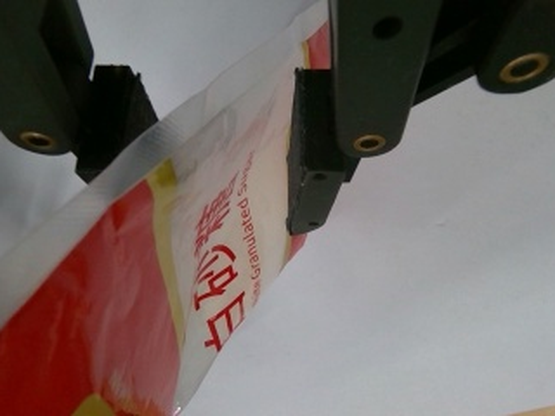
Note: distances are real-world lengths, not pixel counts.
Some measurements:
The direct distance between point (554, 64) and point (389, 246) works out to eighteen centimetres.
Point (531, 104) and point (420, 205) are seven centimetres apart.
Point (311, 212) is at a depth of ten centimetres.
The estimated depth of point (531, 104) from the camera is sixteen centimetres.
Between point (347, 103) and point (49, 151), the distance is six centimetres.
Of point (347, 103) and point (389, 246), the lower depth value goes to point (347, 103).
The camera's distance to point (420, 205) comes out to twenty-one centimetres.
